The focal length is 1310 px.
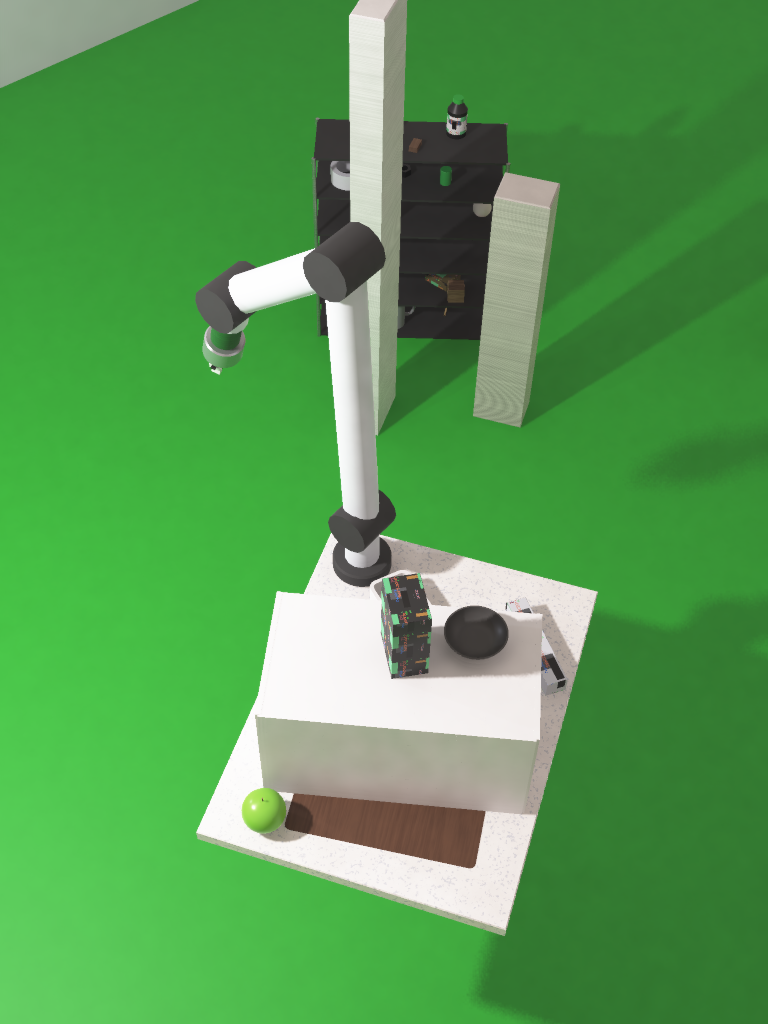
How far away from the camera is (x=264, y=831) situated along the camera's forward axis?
91.33 inches

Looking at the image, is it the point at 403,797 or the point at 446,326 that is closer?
the point at 403,797

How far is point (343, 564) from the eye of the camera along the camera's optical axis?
2.703 meters

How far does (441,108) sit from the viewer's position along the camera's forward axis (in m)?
5.103

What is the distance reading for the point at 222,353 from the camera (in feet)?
8.228

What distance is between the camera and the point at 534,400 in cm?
409.0

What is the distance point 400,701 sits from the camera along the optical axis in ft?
7.313

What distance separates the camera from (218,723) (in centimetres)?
333.6

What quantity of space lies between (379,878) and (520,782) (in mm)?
301

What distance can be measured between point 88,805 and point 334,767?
1105mm

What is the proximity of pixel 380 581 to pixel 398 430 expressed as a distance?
1396 mm

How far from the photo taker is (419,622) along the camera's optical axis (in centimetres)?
214.0

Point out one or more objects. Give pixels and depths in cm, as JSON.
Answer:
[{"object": "bowl", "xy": [476, 632], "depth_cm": 231.7}]

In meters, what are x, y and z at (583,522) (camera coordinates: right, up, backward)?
(0.577, -0.030, -3.778)

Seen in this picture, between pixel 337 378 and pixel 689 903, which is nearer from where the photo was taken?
pixel 337 378

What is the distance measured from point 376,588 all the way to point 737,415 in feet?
6.033

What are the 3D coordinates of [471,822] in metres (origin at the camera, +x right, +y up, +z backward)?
(0.159, -0.564, -2.375)
